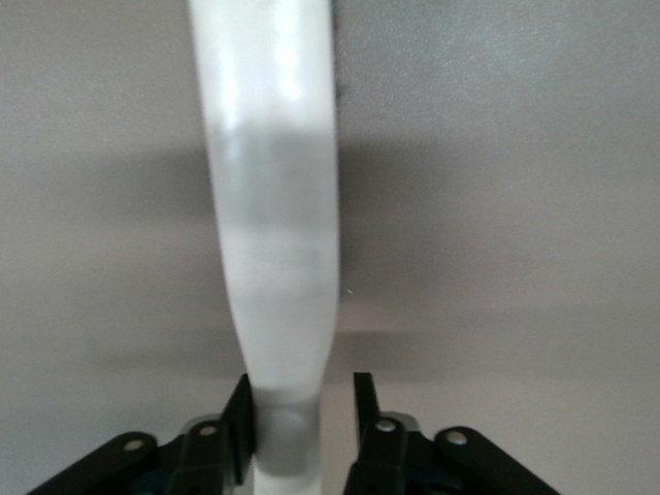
Question: Give me the depth of the surface at 195,289. [centimetres]
Answer: 18.6 cm

Question: Give me the depth of the surface at 473,140. [centimetres]
Answer: 15.4 cm

Question: Give me the depth of the surface at 241,23. [centimetres]
Answer: 11.4 cm

Question: Give me the depth of the surface at 73,351. [centimetres]
Answer: 20.4 cm

Question: Give me the depth of the surface at 492,228. [centimetres]
Answer: 16.4 cm

Question: Give me the depth of the surface at 282,196. [centimetres]
Answer: 12.8 cm

Question: Distance from the surface at 282,196 to the surface at 473,140, in centimetres?
Answer: 8.0 cm

Question: What's the 3D distance the surface at 195,289 to the surface at 241,23, in centimetres?
Answer: 11.7 cm

